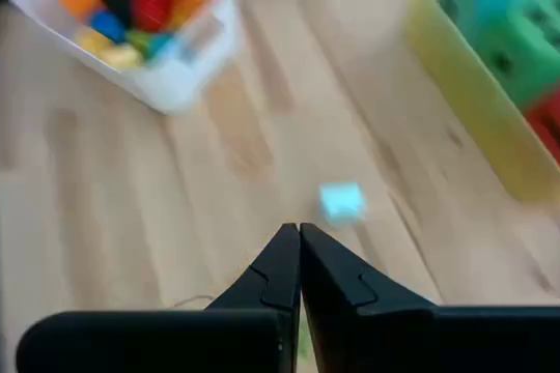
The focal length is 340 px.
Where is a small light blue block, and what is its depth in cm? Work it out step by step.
Location: (341, 196)
Edge pixels: (322, 204), (365, 204)
Size in pixels = 365 - 322 = 43 px
Physical size: about 3.6 cm
Depth = focal length * physical size / size in pixels = 340 * 3.6 / 43 = 28.5 cm
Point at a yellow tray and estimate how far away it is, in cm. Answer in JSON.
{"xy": [535, 180], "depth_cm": 26.5}
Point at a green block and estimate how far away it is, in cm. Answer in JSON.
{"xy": [541, 42], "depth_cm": 25.8}
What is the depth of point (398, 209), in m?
0.30
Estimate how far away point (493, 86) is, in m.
0.27
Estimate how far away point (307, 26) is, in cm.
38.4
